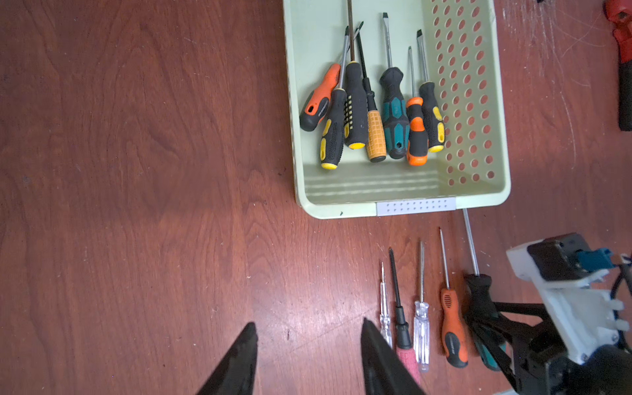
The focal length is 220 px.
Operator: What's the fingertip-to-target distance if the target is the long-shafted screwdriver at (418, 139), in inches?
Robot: 9.6 inches
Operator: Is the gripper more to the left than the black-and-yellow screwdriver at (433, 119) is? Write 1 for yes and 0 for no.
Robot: 1
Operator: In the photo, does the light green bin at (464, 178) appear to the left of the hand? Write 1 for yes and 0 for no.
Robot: 0
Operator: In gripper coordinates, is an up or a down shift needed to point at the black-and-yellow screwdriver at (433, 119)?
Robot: up
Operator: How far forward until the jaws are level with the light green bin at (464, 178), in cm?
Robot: 18.1 centimetres
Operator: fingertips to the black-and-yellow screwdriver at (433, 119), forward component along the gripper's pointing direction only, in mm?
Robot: 226 millimetres
